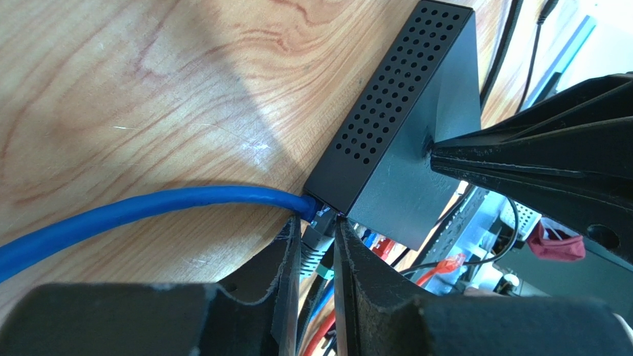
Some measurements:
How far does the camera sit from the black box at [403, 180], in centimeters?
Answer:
16.3cm
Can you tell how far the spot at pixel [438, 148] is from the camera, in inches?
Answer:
6.5in
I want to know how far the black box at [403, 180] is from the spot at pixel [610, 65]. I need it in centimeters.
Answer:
77.8cm
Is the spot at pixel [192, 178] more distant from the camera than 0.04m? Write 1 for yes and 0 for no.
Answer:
1
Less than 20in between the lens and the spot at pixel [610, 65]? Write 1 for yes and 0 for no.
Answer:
0
